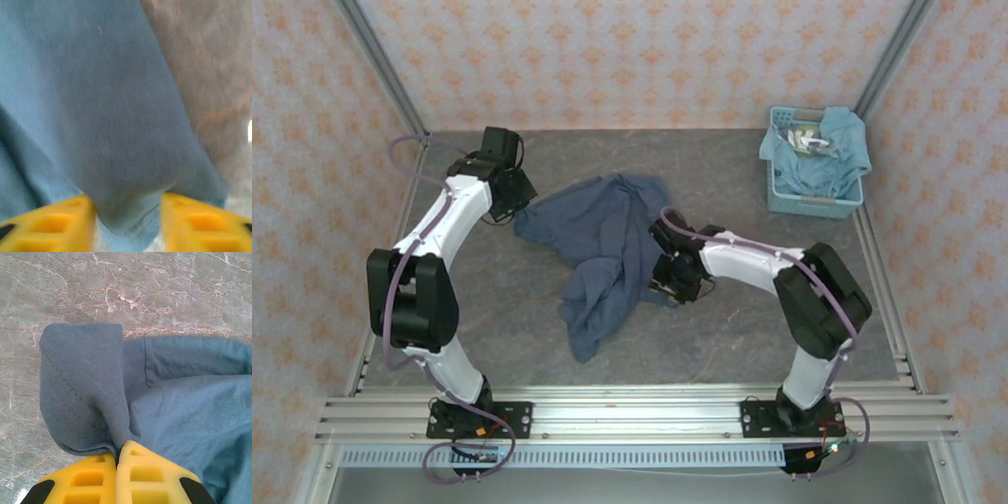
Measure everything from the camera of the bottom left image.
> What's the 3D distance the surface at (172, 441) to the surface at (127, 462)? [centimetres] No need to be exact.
Roughly 16 cm
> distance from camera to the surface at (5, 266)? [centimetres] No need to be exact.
Roughly 19 cm
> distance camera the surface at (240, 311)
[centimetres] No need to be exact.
Roughly 27 cm
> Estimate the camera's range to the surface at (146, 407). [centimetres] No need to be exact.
Roughly 20 cm
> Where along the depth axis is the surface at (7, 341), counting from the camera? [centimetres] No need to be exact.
Roughly 19 cm
